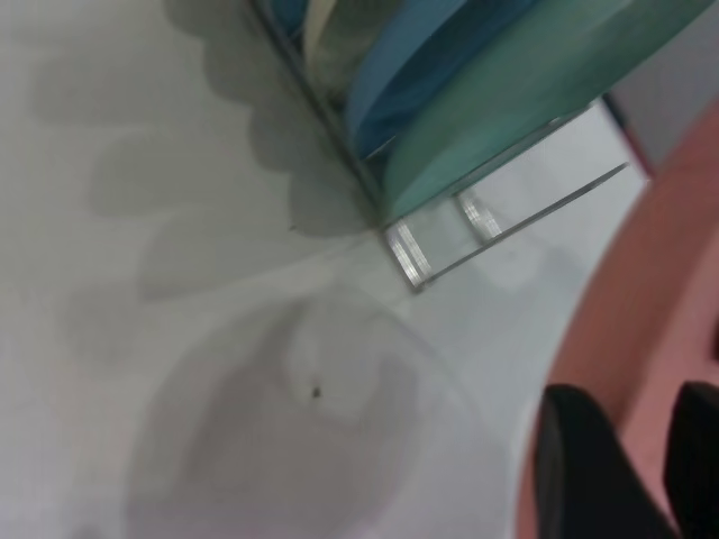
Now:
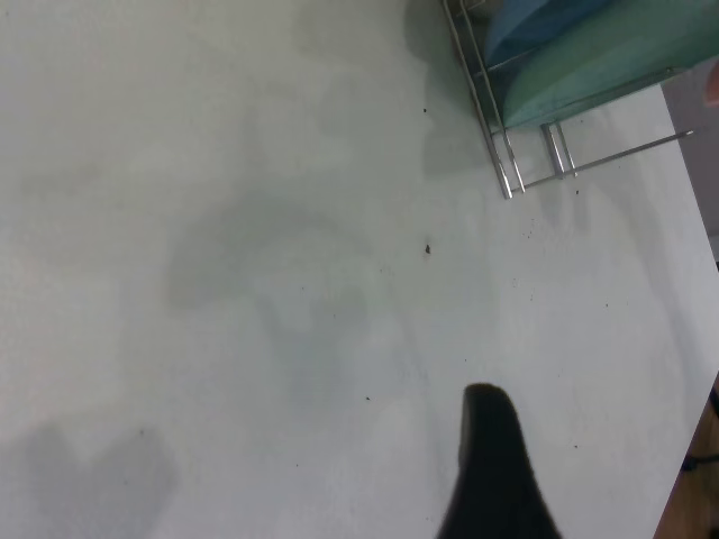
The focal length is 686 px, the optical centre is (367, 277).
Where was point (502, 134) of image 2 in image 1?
[397, 223]
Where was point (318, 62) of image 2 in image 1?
[127, 216]
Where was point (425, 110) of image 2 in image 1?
[290, 226]
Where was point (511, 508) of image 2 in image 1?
on the gripper
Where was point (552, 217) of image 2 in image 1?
[483, 295]
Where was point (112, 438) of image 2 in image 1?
out of view
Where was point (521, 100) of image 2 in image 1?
[394, 194]
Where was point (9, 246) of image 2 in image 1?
out of view
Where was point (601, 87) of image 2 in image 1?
[480, 160]
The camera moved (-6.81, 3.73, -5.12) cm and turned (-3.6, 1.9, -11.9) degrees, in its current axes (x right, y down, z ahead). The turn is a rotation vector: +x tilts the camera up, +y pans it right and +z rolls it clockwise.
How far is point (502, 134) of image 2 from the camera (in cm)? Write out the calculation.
In image 1: (397, 223)
Lens distortion: small
Without the rotation = (397, 223) rotated by (3.6, -1.9, 11.9) degrees = (390, 185)
Shift in x = 390 − 502 = -112 px
Pixels from centre = 390 − 367 = 23 px
Depth = (focal length × move right − pixels from centre × move ahead) ÷ shift = (686 × (-6.81) − 23 × (-5.12)) ÷ (-112) = (-4671.66 − (-117.76)) ÷ (-112) = -4553.9 ÷ (-112) = 40.7 cm
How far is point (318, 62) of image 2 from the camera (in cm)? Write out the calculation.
In image 1: (127, 216)
Lens distortion: small
Without the rotation = (127, 216) rotated by (3.6, -1.9, 11.9) degrees = (122, 120)
Shift in x = 122 − 318 = -196 px
Pixels from centre = 122 − 367 = -245 px
Depth = (focal length × move right − pixels from centre × move ahead) ÷ shift = (686 × (-6.81) − (-245) × (-5.12)) ÷ (-196) = (-4671.66 − 1254.4) ÷ (-196) = -5926.06 ÷ (-196) = 30.2 cm
